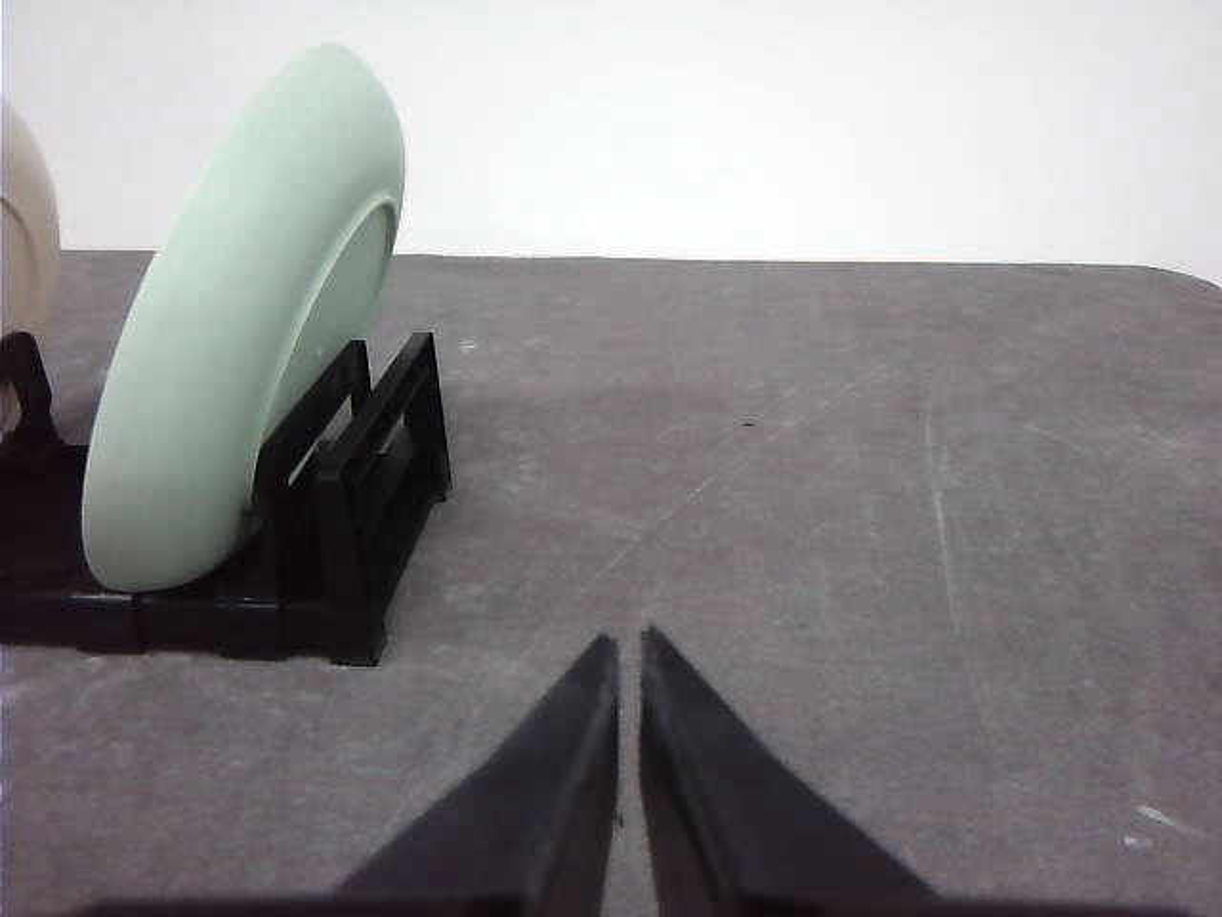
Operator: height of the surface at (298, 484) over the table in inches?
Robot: 2.3
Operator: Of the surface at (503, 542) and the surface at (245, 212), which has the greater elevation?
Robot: surface at (245, 212)
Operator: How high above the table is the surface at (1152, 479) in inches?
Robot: 0.0
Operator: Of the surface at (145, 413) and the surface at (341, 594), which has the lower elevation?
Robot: surface at (341, 594)
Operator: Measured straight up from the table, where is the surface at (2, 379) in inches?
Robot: 2.4
